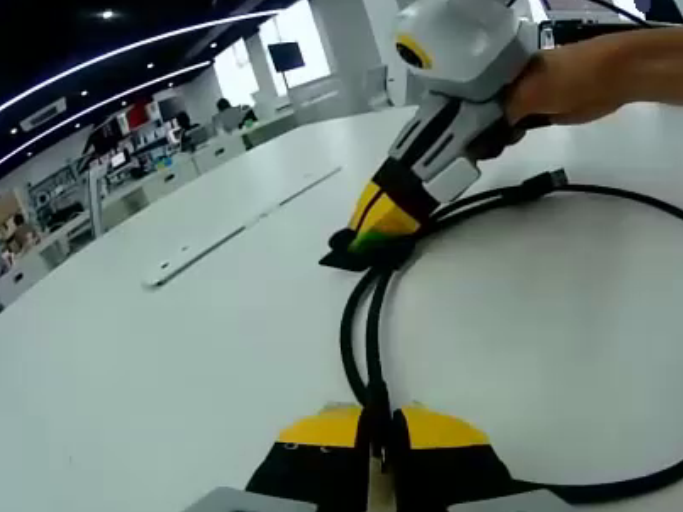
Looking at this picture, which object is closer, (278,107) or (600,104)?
(600,104)

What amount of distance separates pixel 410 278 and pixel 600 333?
0.113 m

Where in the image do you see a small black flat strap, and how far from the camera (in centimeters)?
(344,258), 25.2 centimeters

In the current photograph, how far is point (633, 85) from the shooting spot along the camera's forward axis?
0.482ft

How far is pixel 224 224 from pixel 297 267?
20.5cm

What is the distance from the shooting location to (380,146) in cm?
53.2

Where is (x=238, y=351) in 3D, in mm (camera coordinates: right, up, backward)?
(-62, -57, -201)

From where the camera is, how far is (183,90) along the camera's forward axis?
18.922ft

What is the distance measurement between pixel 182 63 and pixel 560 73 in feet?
23.016

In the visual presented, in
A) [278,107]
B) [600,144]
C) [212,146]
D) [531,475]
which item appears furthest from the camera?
[278,107]

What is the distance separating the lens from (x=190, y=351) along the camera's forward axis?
215 mm

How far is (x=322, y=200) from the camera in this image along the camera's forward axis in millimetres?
390

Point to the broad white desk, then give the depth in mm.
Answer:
[111, 378], 213 mm

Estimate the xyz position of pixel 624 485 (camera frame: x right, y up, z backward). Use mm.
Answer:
(83, -73, -66)

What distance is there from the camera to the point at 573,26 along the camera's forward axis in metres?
0.483

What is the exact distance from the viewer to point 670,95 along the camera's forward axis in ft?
0.438

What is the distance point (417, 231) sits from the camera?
0.244m

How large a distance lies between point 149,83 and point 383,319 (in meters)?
6.993
